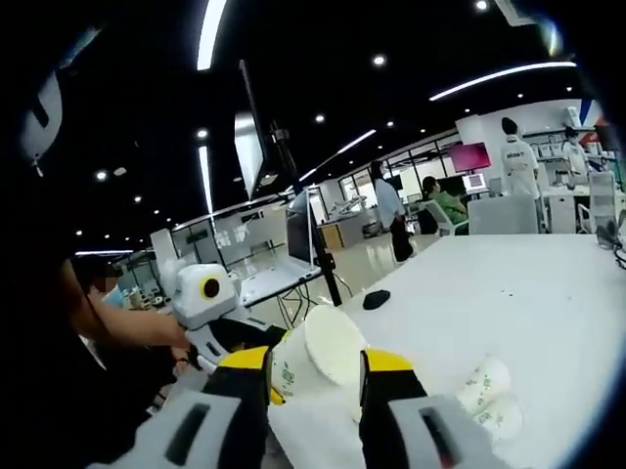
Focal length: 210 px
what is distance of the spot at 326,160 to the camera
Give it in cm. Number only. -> 506.0
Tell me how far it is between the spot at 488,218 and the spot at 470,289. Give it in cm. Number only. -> 64.1
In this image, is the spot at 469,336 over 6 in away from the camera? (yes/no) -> yes
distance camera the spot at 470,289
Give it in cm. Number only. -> 47.2
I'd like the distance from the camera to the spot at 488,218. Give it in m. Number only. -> 0.797
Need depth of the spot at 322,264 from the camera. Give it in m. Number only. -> 0.787
